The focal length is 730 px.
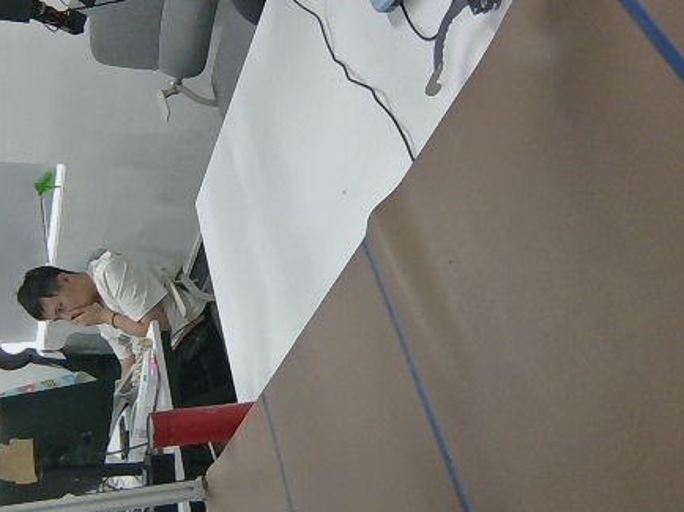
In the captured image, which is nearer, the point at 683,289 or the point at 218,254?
the point at 683,289

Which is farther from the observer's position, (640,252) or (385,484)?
(385,484)

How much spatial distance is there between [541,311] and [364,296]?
284 millimetres

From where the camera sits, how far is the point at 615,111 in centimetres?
51.9

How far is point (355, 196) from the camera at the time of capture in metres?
1.073

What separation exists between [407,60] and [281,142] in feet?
1.393

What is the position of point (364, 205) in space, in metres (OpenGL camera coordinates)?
(0.032, 0.073, -1.051)

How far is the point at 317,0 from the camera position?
1.169m

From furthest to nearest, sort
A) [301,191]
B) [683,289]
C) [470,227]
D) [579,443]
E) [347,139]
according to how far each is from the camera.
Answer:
1. [301,191]
2. [347,139]
3. [470,227]
4. [579,443]
5. [683,289]

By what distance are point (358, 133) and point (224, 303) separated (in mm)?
688

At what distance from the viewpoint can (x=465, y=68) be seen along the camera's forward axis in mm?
833

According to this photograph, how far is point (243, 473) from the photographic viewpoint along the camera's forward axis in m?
1.223

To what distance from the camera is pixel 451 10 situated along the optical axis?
0.807 meters

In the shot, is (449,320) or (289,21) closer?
(449,320)

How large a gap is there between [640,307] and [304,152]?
0.793 m

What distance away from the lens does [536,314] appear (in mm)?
595

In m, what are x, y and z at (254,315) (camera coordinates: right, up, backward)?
(-0.175, -0.120, -1.455)

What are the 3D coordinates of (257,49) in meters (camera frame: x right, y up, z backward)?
(-0.165, 0.406, -1.408)

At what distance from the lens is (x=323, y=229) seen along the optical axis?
116.5 centimetres

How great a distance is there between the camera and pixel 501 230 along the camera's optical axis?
0.628m

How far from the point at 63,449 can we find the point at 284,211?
1.249 metres

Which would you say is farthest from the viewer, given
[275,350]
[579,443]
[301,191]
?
[275,350]
